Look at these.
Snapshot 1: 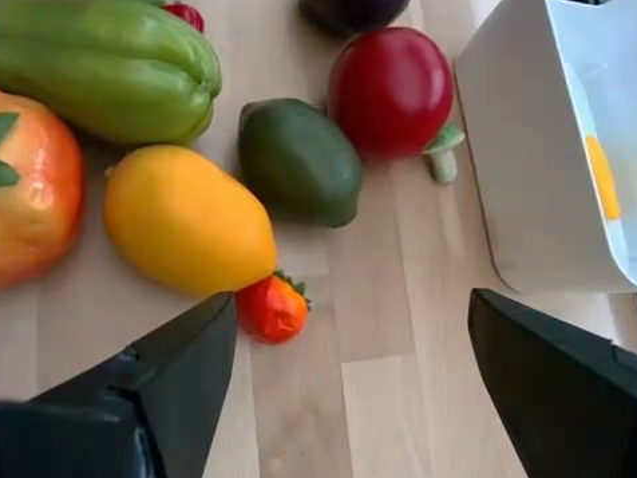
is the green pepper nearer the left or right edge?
left

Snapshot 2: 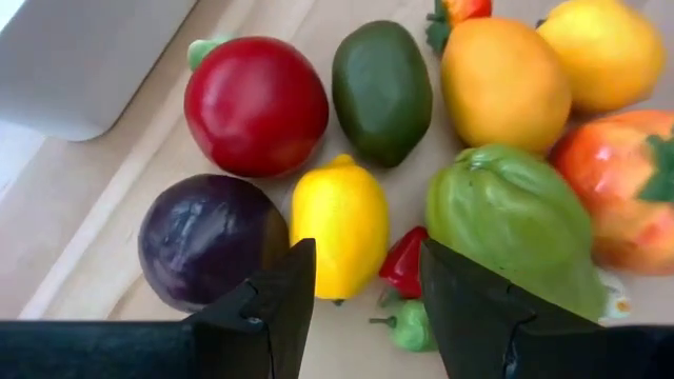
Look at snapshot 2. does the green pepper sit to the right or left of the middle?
right

